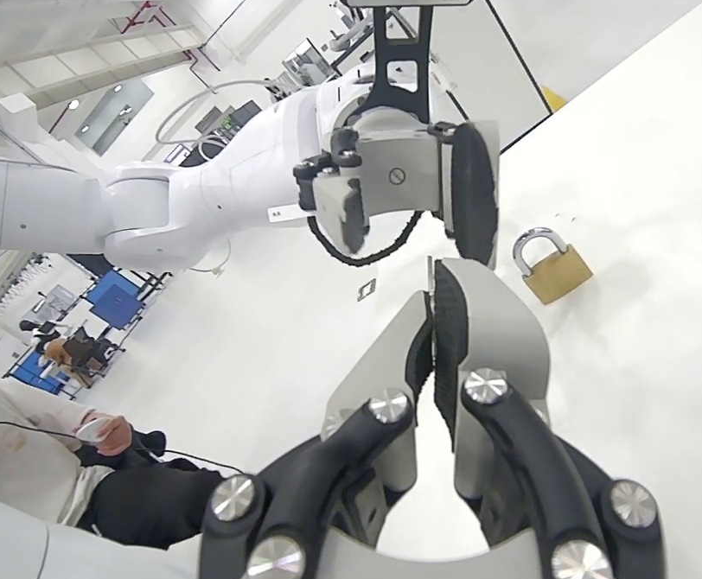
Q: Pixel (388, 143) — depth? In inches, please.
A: Roughly 8.0 inches from the viewpoint.
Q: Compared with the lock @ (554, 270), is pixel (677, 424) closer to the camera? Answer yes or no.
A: Yes
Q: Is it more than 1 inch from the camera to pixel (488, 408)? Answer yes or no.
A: Yes
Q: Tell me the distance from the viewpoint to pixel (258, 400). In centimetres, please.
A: Approximately 244.3 centimetres.
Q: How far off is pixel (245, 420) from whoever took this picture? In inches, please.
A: Somewhere near 94.8 inches.
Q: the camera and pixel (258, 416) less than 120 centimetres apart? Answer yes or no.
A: No
